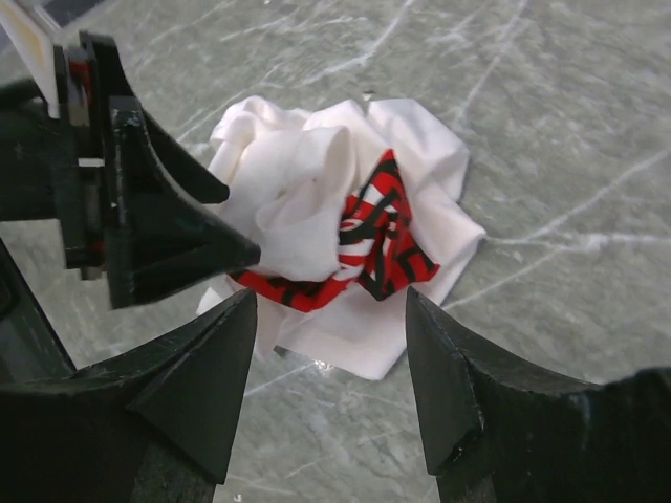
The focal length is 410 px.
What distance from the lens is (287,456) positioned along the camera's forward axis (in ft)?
1.15

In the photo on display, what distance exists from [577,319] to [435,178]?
0.15m

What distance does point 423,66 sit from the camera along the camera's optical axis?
0.38 metres

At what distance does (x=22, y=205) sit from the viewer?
7.25 inches

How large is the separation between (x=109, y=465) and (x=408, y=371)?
0.29m

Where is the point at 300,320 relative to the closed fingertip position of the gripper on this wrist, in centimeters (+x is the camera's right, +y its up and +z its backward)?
(-3.3, -4.5, -21.9)

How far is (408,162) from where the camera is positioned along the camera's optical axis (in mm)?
326

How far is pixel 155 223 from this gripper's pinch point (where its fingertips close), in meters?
0.10

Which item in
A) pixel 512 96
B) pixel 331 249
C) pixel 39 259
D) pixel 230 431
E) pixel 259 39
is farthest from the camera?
pixel 39 259

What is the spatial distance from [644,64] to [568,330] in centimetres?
22.1

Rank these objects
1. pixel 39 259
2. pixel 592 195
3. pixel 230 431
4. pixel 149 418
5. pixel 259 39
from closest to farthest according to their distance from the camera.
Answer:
pixel 149 418
pixel 230 431
pixel 592 195
pixel 259 39
pixel 39 259

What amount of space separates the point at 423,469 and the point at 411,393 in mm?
57

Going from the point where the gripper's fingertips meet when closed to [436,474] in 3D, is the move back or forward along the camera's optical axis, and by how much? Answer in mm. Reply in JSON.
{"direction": "back", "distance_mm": 52}

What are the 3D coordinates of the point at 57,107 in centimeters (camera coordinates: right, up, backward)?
(-11.8, 5.9, -16.8)

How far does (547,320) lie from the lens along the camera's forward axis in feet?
1.02

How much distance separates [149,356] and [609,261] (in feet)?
1.07

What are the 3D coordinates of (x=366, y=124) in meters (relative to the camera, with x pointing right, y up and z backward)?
(0.017, 0.095, -0.314)

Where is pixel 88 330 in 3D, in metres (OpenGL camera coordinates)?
(-0.276, -0.088, -0.442)

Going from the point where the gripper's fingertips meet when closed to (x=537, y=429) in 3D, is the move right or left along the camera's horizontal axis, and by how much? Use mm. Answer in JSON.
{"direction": "right", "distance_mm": 29}

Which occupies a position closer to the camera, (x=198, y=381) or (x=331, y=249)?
(x=198, y=381)

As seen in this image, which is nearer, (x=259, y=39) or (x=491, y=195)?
(x=491, y=195)

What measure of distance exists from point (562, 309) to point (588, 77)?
0.632 feet

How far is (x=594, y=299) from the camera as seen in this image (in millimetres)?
304

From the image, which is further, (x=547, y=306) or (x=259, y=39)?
(x=259, y=39)

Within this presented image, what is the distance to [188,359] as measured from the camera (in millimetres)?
86

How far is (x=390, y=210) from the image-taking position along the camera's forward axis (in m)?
0.26

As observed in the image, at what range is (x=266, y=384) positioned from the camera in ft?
1.21
